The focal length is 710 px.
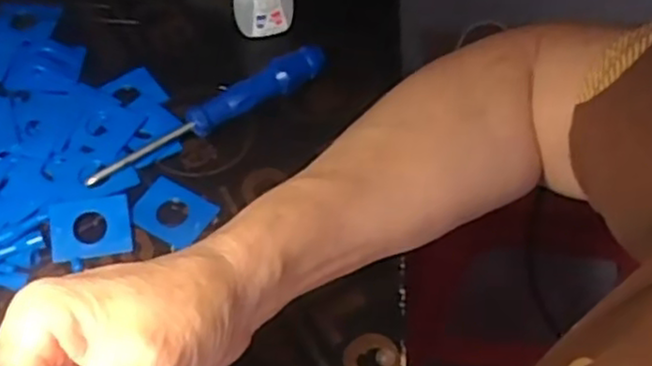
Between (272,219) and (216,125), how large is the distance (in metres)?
0.13

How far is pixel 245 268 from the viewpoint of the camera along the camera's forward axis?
0.908 feet

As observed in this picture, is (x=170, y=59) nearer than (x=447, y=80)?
No

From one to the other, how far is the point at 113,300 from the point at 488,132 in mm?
197

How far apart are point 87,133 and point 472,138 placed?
0.21m

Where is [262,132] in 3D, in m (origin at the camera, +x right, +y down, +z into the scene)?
(-0.036, -0.028, 0.411)

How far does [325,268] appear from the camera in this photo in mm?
314

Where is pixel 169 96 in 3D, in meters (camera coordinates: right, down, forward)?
(-0.093, -0.051, 0.425)

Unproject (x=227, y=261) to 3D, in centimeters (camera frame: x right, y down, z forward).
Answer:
(-3.8, 3.1, 27.5)

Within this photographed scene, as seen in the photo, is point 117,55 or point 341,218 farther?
point 117,55

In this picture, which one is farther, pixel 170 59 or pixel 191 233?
pixel 170 59

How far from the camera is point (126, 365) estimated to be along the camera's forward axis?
231mm

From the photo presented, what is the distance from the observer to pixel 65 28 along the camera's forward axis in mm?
447

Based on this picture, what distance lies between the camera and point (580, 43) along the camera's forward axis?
351mm

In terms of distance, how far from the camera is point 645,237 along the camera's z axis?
33.5cm

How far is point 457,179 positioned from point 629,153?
0.08m

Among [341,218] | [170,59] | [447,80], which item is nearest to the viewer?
[341,218]

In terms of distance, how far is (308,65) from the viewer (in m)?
0.42

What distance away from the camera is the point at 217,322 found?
0.835 ft

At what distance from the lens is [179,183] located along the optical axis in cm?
39.1

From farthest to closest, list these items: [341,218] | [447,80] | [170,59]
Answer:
[170,59], [447,80], [341,218]

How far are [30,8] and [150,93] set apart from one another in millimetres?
113

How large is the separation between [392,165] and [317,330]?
0.293 feet
